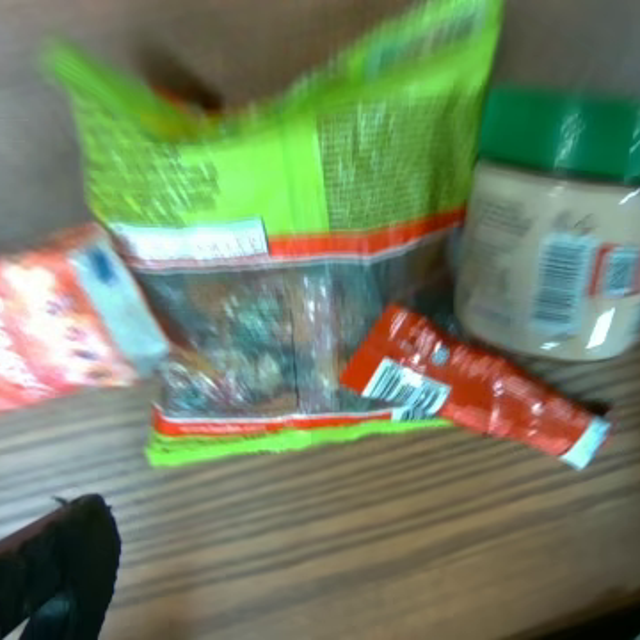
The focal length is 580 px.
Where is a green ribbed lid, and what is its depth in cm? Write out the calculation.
Pixel: (603, 136)
Endpoints: (580, 173), (588, 95)
Size in the image = √((588 − 580)² + (173 − 95)²) = 78 px
True size ≈ 2.2 cm
Distance from the camera = focal length × true size / size in the image = 580 × 2.2 / 78 = 16.4 cm
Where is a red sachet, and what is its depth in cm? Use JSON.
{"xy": [415, 370], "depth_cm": 20.8}
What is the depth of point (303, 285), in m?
0.190
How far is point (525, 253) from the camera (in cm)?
17.8
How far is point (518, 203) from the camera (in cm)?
17.6
